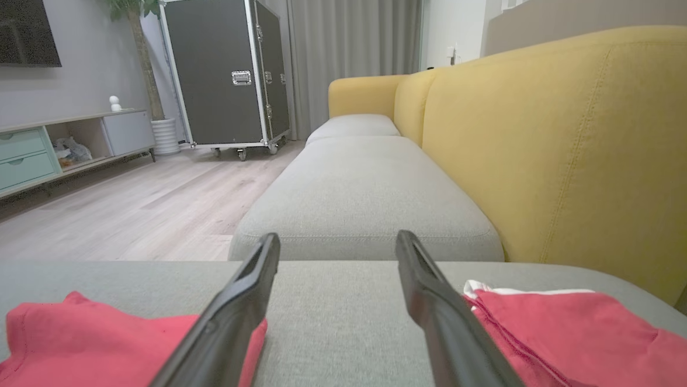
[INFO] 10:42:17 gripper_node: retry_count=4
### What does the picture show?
A living room seen from a gripper above a grey and yellow sofa with red cloth items on it.

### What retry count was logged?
4 retries

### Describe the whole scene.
A gripper's two dark fingers reach over a grey sofa seat, with red fabric lying on either side. The sofa has a yellow back and stretches away toward a grey curtain. On the left are a low cabinet, a potted plant and a large dark case on wheels, all on a pale wood-look floor.

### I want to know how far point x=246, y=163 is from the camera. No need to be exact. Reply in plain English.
Its depth is about 2.6m.

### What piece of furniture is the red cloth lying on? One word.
Sofa

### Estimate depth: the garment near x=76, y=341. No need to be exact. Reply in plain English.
0.2m or so.

